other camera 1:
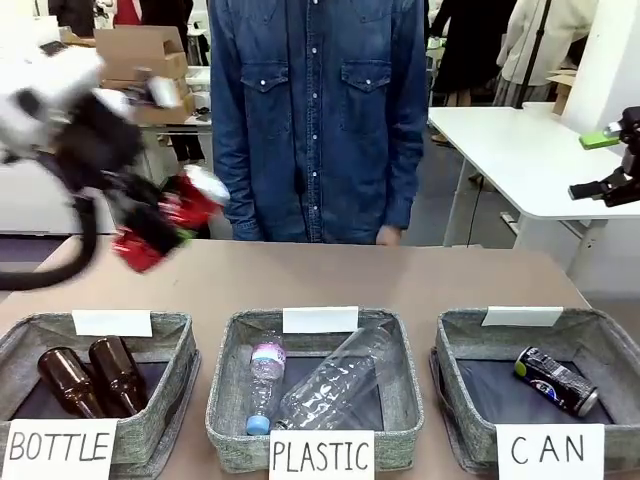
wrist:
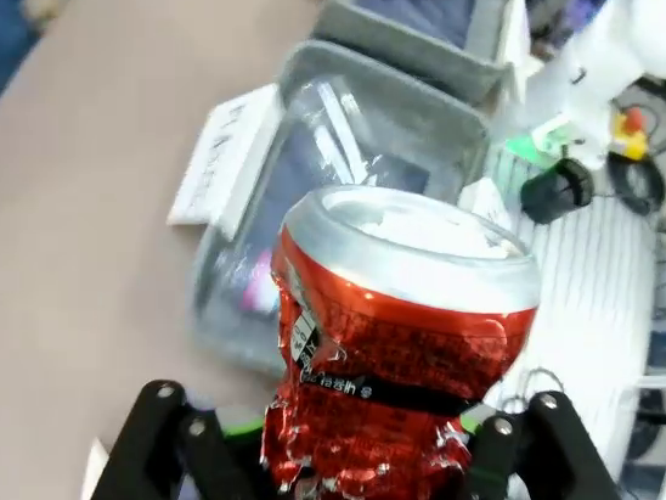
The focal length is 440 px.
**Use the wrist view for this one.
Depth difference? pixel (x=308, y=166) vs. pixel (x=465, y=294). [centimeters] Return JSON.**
{"result_cm": 37.9}

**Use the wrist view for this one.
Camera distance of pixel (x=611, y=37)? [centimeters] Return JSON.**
{"result_cm": 47.5}

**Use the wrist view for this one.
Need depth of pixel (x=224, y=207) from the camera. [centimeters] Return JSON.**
{"result_cm": 34.2}

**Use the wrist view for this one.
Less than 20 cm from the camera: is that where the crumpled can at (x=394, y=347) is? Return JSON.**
{"result": true}

